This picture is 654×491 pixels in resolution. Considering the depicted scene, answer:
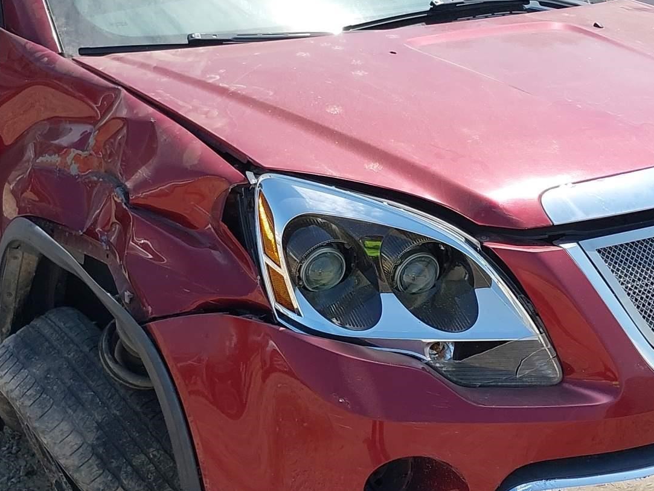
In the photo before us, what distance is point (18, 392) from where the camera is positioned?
2.65 meters

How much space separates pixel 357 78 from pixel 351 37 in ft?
1.15

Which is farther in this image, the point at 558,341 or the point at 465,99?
the point at 465,99

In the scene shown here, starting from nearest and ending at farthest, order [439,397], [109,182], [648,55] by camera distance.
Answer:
[439,397], [109,182], [648,55]

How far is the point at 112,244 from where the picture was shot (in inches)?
93.9

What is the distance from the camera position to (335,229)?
2141 mm

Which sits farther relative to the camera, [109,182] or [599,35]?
[599,35]

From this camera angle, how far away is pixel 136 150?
2.38m

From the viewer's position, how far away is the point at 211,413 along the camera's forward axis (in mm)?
2157

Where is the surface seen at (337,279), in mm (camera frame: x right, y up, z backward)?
(18, -62, -2124)

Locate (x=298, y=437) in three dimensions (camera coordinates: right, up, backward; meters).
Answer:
(-0.05, -0.34, -2.06)

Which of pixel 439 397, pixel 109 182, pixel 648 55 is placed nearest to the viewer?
pixel 439 397

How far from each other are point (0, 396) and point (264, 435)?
97 centimetres

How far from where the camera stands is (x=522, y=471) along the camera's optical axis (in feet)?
6.77

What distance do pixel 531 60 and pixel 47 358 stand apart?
1.32 metres

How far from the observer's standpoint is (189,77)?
2.55 m

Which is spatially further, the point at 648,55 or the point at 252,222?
the point at 648,55

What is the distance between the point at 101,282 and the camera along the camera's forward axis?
248cm

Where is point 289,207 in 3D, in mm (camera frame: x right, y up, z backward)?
(-69, 69, -2130)

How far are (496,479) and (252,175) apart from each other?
0.70 metres

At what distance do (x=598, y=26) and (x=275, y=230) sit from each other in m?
1.43

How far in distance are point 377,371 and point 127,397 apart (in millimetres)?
764

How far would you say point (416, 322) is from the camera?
2.09 m
